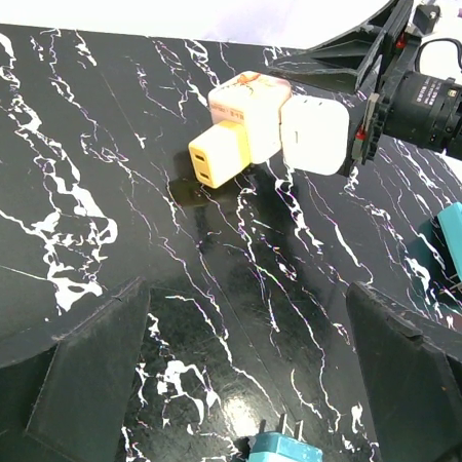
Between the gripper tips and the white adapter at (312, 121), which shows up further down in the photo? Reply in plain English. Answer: The gripper tips are further down in the photo.
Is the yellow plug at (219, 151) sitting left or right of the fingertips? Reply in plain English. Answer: Going by the photo, left.
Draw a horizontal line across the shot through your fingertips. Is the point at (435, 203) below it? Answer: No.
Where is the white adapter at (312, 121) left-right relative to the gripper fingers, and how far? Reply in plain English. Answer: It's 5.0 cm right.
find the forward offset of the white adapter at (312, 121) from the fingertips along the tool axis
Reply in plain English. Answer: About 21.4 cm.
